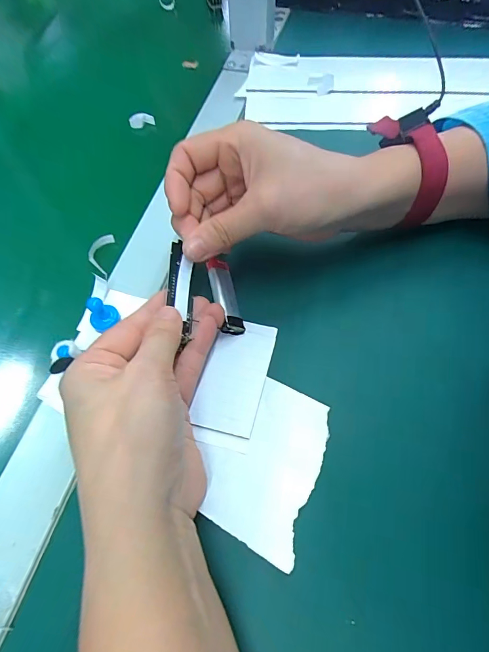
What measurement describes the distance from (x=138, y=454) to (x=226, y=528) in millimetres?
72

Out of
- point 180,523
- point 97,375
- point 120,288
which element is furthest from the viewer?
point 120,288

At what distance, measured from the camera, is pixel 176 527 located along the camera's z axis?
14.4cm

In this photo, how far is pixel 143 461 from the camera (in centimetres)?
14.0

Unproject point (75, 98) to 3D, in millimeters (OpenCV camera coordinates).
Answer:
(-377, -508, 835)

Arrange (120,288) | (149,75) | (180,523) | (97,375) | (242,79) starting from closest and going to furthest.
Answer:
(180,523) < (97,375) < (120,288) < (242,79) < (149,75)

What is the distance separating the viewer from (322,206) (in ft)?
0.672

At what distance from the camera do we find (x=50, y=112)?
0.765m

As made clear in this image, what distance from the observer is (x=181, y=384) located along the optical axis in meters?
0.202

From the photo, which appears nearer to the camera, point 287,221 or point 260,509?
point 260,509

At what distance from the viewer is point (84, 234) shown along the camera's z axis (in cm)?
88.9

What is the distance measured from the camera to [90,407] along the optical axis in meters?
0.153

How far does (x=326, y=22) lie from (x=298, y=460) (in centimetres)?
52.5

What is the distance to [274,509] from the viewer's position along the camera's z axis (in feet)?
0.607

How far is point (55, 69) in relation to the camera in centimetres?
76.1

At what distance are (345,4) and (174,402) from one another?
52.3cm

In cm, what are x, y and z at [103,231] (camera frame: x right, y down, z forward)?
(-35.0, -23.5, 92.6)

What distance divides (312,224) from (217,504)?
0.157 m

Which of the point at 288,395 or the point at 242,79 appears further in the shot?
the point at 242,79

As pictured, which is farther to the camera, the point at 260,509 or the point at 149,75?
the point at 149,75

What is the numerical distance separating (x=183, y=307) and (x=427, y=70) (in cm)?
38.6

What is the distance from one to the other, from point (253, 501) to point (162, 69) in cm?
113.8

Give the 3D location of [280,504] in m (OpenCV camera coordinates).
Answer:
(0.018, 0.089, 0.186)
